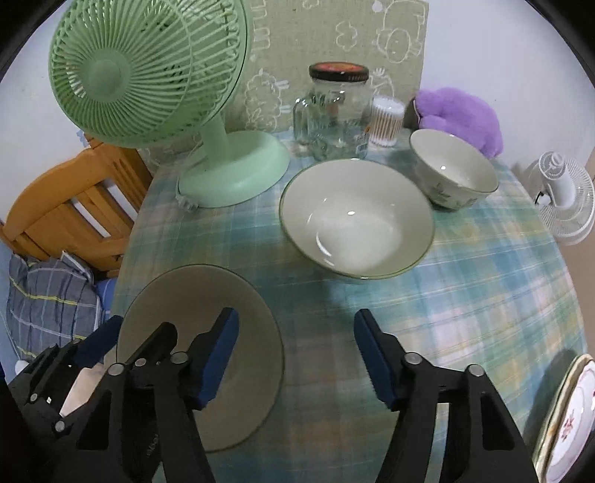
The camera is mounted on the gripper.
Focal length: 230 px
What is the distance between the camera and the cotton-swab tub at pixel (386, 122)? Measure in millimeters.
291 millimeters

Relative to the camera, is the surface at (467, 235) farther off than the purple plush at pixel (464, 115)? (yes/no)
No

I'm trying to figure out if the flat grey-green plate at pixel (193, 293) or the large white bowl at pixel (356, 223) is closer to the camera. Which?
The flat grey-green plate

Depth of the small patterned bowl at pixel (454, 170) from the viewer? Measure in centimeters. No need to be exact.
25 centimeters

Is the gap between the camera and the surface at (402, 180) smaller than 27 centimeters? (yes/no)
Yes

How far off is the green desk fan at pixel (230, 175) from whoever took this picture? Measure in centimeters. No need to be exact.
28 centimeters

